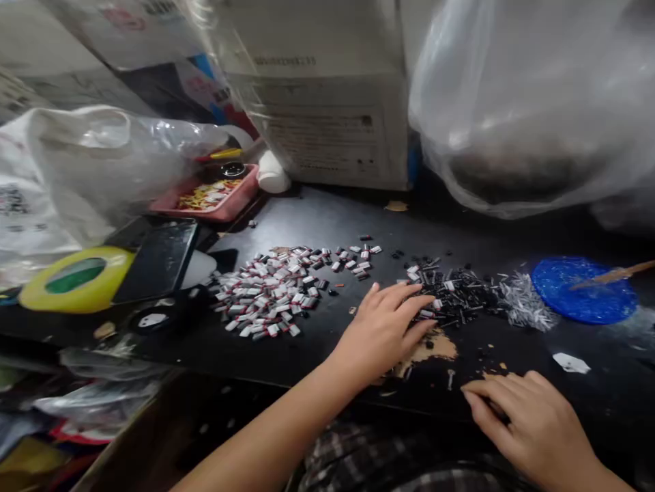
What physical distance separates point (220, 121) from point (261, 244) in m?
0.564

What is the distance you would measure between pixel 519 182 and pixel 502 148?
0.096m

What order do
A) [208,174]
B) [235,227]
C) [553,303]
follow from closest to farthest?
[553,303], [235,227], [208,174]

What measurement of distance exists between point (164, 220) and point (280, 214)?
208mm

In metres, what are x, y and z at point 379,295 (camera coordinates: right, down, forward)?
(0.065, 0.084, 0.269)

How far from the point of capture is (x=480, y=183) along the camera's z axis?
354 millimetres

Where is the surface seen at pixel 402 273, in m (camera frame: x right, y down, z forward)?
(0.117, 0.059, 0.331)

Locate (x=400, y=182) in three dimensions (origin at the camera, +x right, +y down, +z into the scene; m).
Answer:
(0.145, -0.173, 0.423)

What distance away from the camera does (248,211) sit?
0.547m

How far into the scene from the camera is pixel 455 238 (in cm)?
34.8

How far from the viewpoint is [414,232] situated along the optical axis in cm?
38.0

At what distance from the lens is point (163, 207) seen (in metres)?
0.556

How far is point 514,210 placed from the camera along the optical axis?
0.276 m

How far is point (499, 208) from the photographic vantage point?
0.294 m

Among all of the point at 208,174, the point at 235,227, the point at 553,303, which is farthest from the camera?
the point at 208,174

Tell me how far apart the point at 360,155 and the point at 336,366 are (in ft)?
1.373

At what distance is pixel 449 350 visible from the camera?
0.794ft

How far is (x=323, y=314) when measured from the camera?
0.334m

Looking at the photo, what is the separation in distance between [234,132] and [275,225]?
0.340 metres

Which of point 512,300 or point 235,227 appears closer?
point 512,300

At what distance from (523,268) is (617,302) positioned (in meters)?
0.124

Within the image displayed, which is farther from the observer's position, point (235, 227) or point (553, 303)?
point (235, 227)

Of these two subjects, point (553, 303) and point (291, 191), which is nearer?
point (553, 303)
